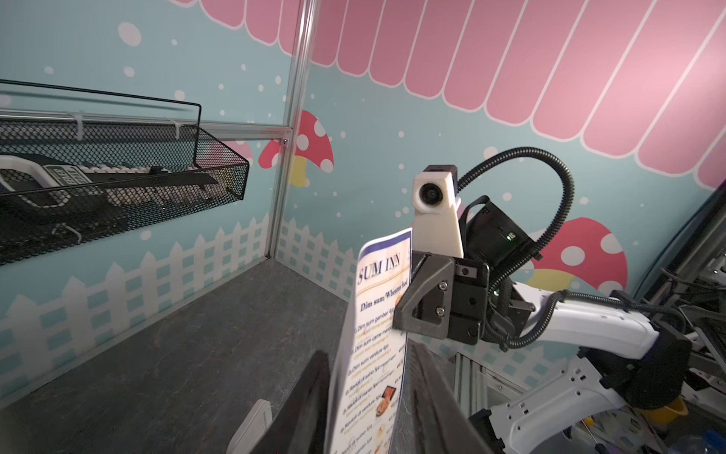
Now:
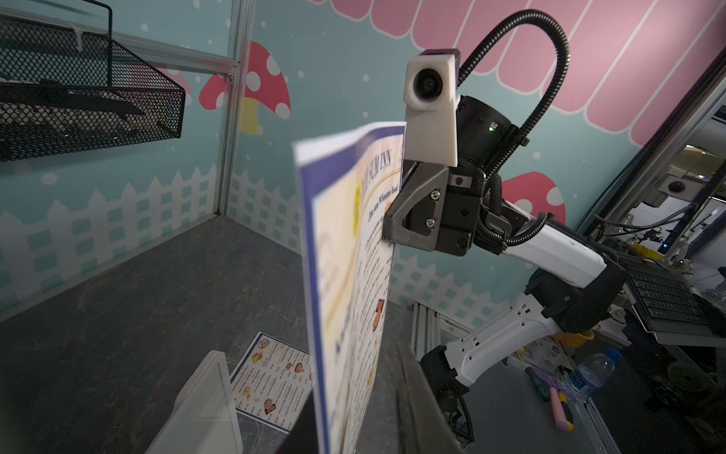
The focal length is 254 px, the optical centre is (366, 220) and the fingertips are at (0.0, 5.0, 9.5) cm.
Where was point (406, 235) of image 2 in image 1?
[417, 325]
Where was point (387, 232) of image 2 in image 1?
[398, 323]
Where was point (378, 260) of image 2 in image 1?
[386, 347]
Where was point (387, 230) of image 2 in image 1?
[397, 321]
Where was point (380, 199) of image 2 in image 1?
[389, 293]
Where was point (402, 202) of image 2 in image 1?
[412, 295]
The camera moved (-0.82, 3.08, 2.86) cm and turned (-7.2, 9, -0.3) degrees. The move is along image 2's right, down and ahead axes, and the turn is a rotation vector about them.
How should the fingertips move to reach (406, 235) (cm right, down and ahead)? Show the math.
Same point in image 1: (417, 325)
Lens distortion: small, but non-square pixels can throw off triangulation
Depth ≈ 17.3 cm
Right of the camera = (x − centre x) × depth / focal length = (406 − 366) × 17.3 / 254 = 2.7 cm
Down from the camera = (y − centre y) × depth / focal length = (235 − 220) × 17.3 / 254 = 1.0 cm
Offset = (right, down, depth) − fingertips = (2.7, 1.0, 17.3) − (0.0, 5.0, 9.5) = (2.7, -4.0, 7.8) cm
Would the fingertips close on that exact spot? no
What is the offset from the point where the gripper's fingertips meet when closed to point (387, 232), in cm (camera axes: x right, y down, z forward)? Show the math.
Same point in image 1: (398, 323)
Lens distortion: small, but non-square pixels can throw off triangulation
Depth ≈ 15.3 cm
Right of the camera = (x − centre x) × depth / focal length = (387 − 366) × 15.3 / 254 = 1.3 cm
Down from the camera = (y − centre y) × depth / focal length = (232 − 220) × 15.3 / 254 = 0.7 cm
Offset = (right, down, depth) − fingertips = (1.3, 0.7, 15.3) − (0.0, 5.0, 9.5) = (1.3, -4.3, 5.8) cm
Would the fingertips close on that exact spot? no
